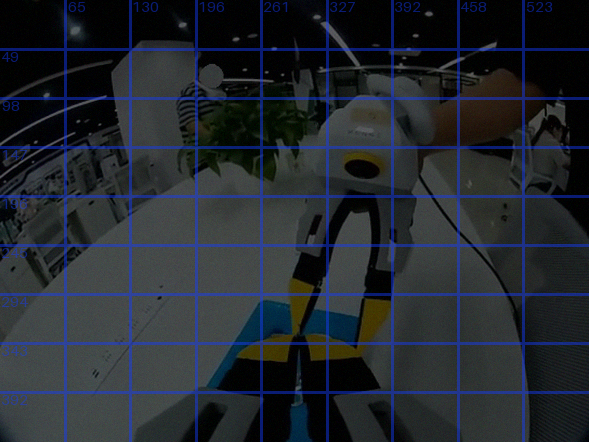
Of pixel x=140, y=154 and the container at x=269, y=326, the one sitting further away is pixel x=140, y=154.
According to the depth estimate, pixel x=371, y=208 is 7.0 in from the camera.
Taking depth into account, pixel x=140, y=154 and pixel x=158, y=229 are 116.8 in apart.
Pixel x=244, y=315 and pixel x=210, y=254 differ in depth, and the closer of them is pixel x=244, y=315.
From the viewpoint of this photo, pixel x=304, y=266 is 7.1 in away.
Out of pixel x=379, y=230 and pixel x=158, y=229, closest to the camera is pixel x=379, y=230.
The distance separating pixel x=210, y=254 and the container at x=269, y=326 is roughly 10.1 in.
